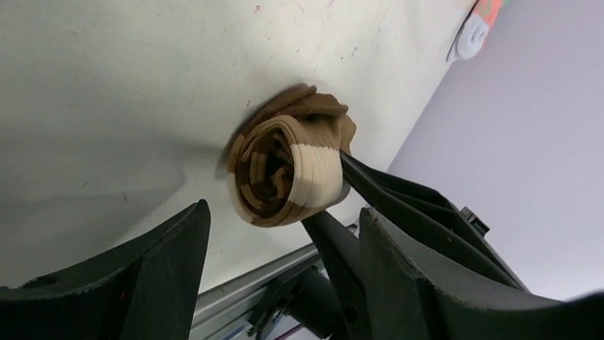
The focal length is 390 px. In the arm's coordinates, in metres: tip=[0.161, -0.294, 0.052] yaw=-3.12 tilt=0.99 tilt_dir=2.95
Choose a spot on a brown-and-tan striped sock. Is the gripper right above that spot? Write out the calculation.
Brown-and-tan striped sock: at (283, 165)
Where the gripper would land: (197, 158)
Error right in the picture ≈ 0.020 m
Error up in the picture ≈ -0.005 m
Picture right, in the arm's axes = (cos(yaw), sin(yaw)) = (cos(-3.12), sin(-3.12)) = (-1.000, -0.022)
Picture up, in the arm's axes = (-sin(yaw), cos(yaw)) = (0.022, -1.000)
Move = error right × picture right + error up × picture up = 0.020 × (-1.000, -0.022) + (-0.005) × (0.022, -1.000) = (-0.020, 0.005) m
Goal = tip + move = (0.161, -0.294) + (-0.020, 0.005) = (0.141, -0.289) m
Distance to move = √((-0.020)² + 0.005²) = 0.021 m
Lined up (within 0.02 m)? 0.021 ≥ 0.02, so no
